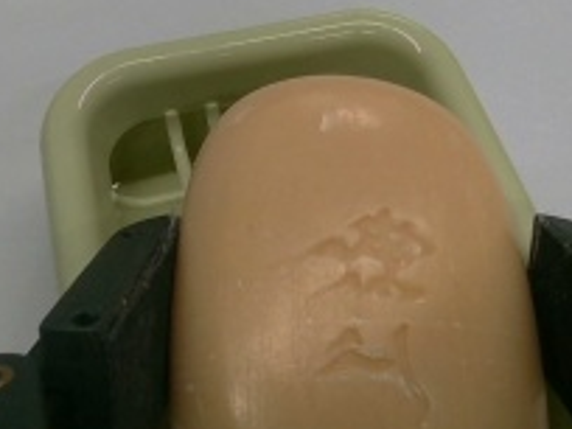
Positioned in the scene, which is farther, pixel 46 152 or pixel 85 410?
pixel 46 152

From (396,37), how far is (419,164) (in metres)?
0.05

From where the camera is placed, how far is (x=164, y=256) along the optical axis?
0.09 metres

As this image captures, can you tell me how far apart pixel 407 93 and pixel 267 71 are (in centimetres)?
3.9

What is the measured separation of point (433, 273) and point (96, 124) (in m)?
0.07

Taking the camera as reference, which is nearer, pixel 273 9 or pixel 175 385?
pixel 175 385

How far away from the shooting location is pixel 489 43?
0.557 feet

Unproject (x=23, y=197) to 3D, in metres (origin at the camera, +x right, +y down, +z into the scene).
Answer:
(-0.061, -0.004, 0.142)

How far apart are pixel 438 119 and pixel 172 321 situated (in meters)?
0.05

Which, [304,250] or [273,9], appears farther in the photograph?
[273,9]

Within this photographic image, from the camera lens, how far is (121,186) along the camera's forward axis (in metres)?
0.13

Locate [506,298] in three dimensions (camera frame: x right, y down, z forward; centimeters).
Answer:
(3.1, 1.2, 8.4)

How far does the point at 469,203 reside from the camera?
0.09m

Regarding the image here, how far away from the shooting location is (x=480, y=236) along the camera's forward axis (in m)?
0.09

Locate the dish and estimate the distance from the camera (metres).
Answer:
[259,49], 0.125 metres

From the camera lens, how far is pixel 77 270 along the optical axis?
9.3cm

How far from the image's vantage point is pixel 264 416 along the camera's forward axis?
0.07m

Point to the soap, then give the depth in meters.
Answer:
[357, 337], 0.077 meters

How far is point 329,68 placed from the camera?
131 mm
